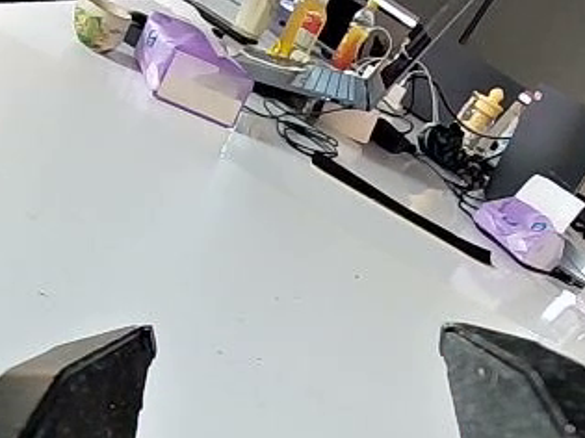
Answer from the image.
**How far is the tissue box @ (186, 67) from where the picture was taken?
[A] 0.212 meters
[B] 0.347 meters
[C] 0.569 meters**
[C]

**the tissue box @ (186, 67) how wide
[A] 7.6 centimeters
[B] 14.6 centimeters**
[A]

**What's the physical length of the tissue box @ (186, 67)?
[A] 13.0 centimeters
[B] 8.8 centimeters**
[A]

